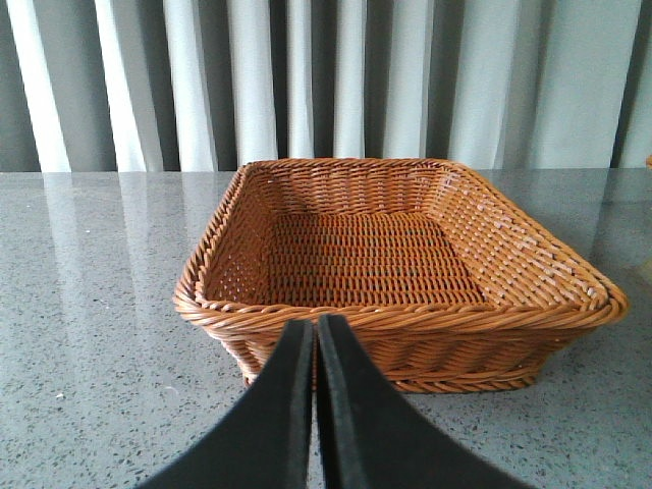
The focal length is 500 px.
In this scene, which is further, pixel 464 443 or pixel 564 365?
pixel 564 365

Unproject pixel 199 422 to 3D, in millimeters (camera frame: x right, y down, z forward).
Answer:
(-70, 110, 277)

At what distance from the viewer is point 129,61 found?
2.321 feet

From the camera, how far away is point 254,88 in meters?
0.736

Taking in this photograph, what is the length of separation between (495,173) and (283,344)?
0.722 metres

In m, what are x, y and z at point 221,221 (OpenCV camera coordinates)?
(-0.079, 0.000, 0.375)

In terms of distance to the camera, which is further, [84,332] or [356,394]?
[84,332]

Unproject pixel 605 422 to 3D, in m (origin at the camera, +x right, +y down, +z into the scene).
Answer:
(0.154, 0.110, 0.278)

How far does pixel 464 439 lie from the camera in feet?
0.872

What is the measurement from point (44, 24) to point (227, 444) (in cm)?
77.8

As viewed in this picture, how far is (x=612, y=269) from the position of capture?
0.451 meters

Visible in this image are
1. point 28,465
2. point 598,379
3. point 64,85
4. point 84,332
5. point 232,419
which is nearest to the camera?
point 232,419

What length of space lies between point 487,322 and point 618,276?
252mm

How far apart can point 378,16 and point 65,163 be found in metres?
0.510

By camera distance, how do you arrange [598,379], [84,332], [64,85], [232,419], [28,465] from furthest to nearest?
[64,85] → [84,332] → [598,379] → [28,465] → [232,419]

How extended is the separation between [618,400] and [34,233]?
1.781ft

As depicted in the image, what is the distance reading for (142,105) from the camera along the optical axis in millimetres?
737

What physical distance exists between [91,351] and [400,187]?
13.56 inches

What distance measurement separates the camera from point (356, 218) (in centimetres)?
54.3

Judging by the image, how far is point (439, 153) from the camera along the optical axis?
32.04 inches

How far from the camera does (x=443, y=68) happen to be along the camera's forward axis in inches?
30.01

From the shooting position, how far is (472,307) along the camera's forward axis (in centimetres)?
26.2

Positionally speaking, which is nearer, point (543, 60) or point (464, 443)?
point (464, 443)
